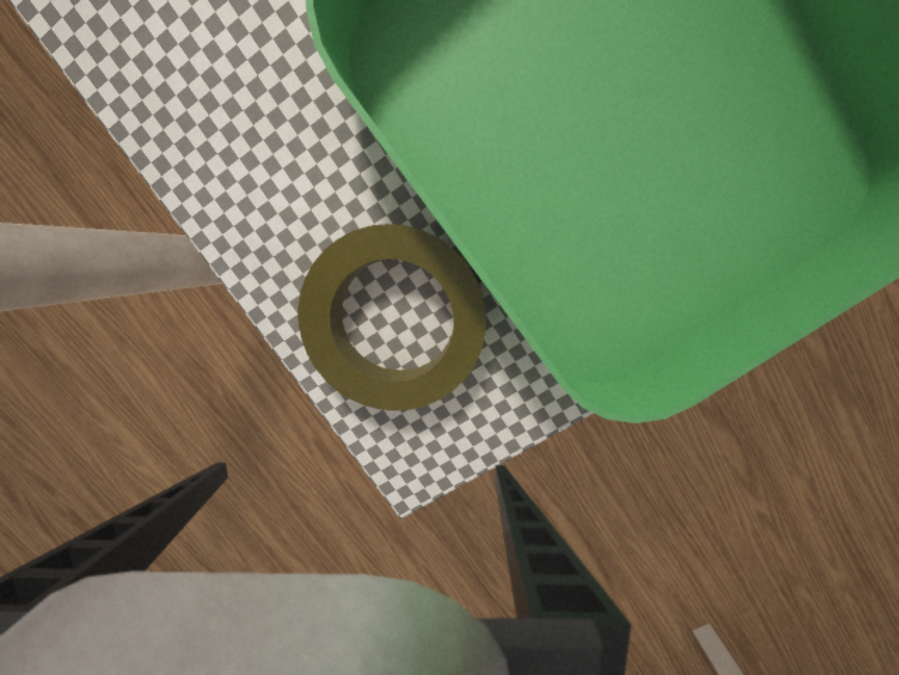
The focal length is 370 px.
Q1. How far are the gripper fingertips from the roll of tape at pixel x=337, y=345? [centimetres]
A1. 10.2 cm

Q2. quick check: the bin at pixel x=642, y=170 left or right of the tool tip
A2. right

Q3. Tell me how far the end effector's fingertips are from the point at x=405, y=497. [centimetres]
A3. 14.5 cm

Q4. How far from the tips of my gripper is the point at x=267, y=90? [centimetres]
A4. 22.6 cm

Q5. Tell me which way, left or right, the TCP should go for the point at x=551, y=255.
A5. right

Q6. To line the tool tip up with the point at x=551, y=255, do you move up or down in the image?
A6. up

